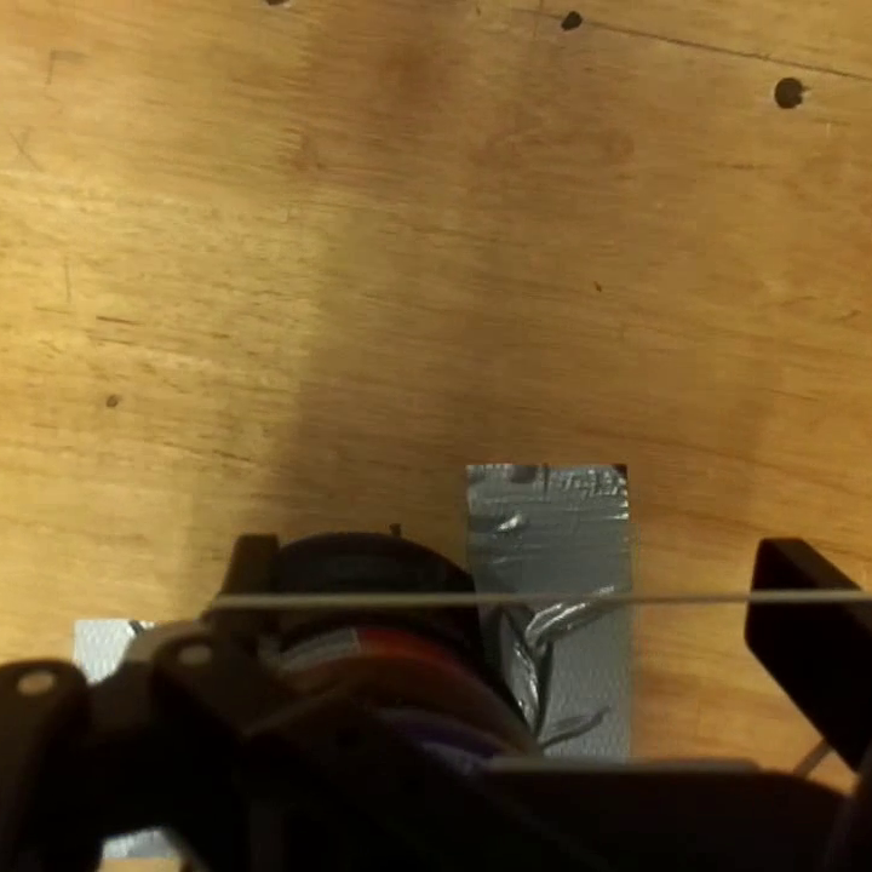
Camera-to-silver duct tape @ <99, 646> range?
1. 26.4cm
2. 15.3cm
1
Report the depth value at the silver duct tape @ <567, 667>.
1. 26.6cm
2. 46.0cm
1
